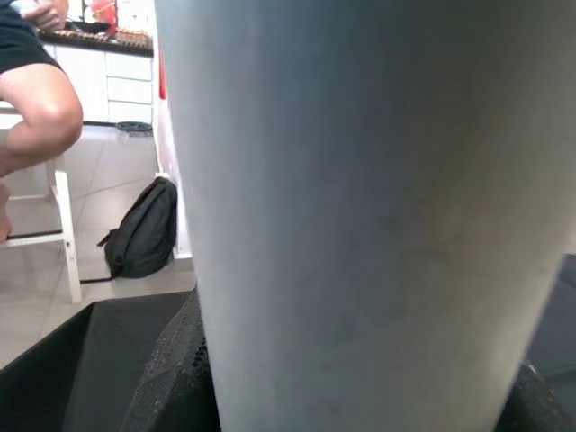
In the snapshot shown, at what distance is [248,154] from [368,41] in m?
0.019

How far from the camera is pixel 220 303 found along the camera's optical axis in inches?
2.36

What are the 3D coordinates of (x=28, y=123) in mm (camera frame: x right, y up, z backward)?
(-645, 216, -882)

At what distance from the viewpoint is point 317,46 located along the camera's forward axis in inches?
1.57

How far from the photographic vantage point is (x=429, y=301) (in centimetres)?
5.2

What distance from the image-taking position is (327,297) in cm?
5.2

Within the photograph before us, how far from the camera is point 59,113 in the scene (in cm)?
88.3

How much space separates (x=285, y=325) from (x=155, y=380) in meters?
0.027

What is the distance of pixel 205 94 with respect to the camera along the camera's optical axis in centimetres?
4.6

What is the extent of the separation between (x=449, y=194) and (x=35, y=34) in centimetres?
115.4

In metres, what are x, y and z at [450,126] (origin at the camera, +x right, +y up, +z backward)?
(0.019, 0.010, -0.043)

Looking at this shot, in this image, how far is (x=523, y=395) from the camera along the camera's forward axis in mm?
67

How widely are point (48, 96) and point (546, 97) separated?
106.2 cm

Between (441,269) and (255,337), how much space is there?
30 millimetres

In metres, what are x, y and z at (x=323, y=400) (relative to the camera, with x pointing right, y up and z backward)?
(0.005, -0.032, -0.060)

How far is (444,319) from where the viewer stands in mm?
54

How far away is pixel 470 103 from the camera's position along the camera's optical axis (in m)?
0.042
